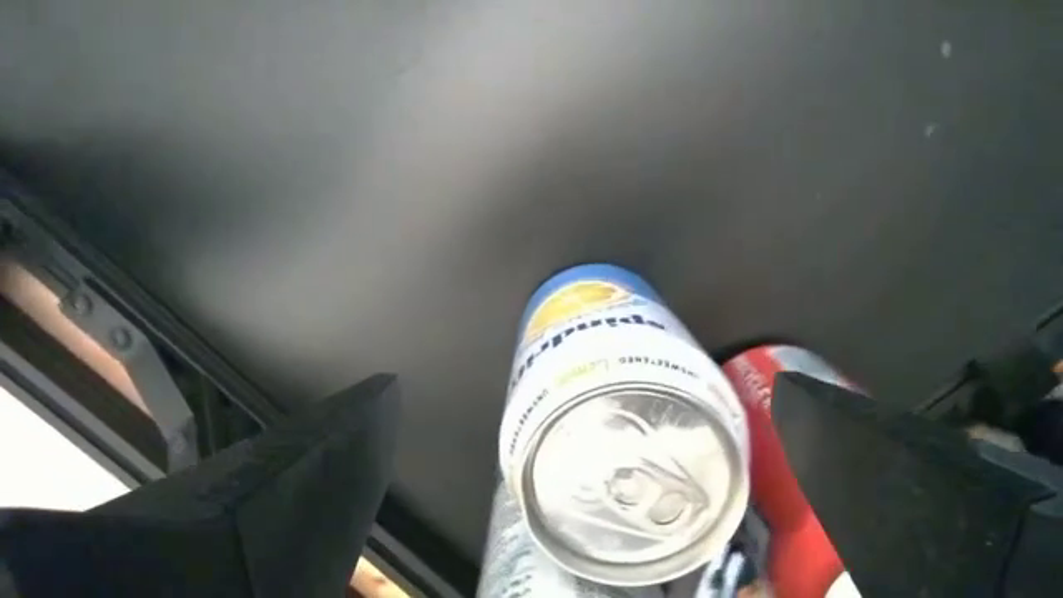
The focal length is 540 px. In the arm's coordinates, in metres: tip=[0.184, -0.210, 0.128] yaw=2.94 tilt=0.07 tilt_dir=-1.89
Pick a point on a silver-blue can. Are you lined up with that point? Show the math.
Silver-blue can: at (618, 457)
Where the gripper would land: (577, 358)
Error right in the picture ≈ 0.009 m
Error up in the picture ≈ -0.019 m
Picture right, in the arm's axes = (cos(yaw), sin(yaw)) = (cos(2.94), sin(2.94)) = (-0.980, 0.200)
Picture up, in the arm's axes = (-sin(yaw), cos(yaw)) = (-0.200, -0.980)
Move = error right × picture right + error up × picture up = 0.009 × (-0.980, 0.200) + (-0.019) × (-0.200, -0.980) = (-0.005, 0.020) m
New position = tip + move = (0.184, -0.210) + (-0.005, 0.020) = (0.179, -0.190) m
Length of the move = √((-0.005)² + 0.020²) = 0.021 m
Lined up (within 0.02 m)? 0.021 ≥ 0.02, so no
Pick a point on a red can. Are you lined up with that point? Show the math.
Red can: at (763, 452)
Where the gripper would land: (577, 358)
Error right in the picture ≈ 0.063 m
Error up in the picture ≈ -0.045 m
Picture right, in the arm's axes = (cos(yaw), sin(yaw)) = (cos(2.94), sin(2.94)) = (-0.980, 0.200)
Picture up, in the arm's axes = (-sin(yaw), cos(yaw)) = (-0.200, -0.980)
Move = error right × picture right + error up × picture up = 0.063 × (-0.980, 0.200) + (-0.045) × (-0.200, -0.980) = (-0.053, 0.057) m
New position = tip + move = (0.184, -0.210) + (-0.053, 0.057) = (0.131, -0.153) m
Length of the move = √((-0.053)² + 0.057²) = 0.078 m
Lined up (within 0.02 m)? 0.078 ≥ 0.02, so no
